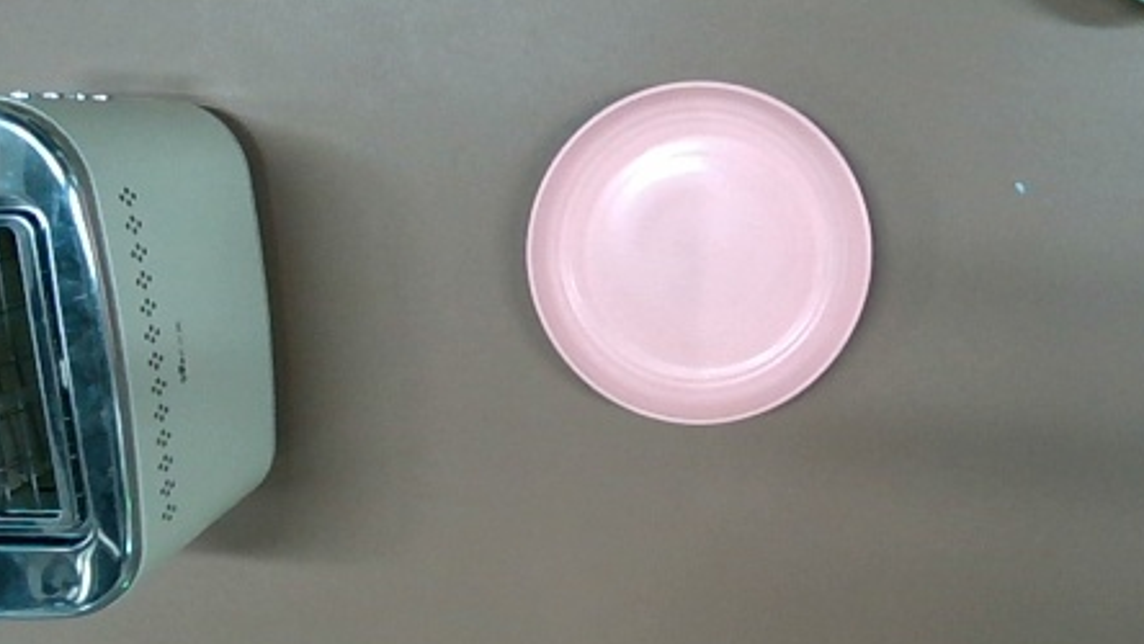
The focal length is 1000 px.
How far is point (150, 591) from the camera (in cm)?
67.7
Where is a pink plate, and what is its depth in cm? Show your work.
Pixel: (699, 220)
Edges: (529, 253), (869, 253)
Apparent size = 869 - 529 = 340 px
Real size ≈ 20.0 cm
Depth = focal length * real size / apparent size = 1000 * 20.0 / 340 = 58.8 cm
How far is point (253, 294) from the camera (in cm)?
59.1
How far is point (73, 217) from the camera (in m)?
0.44
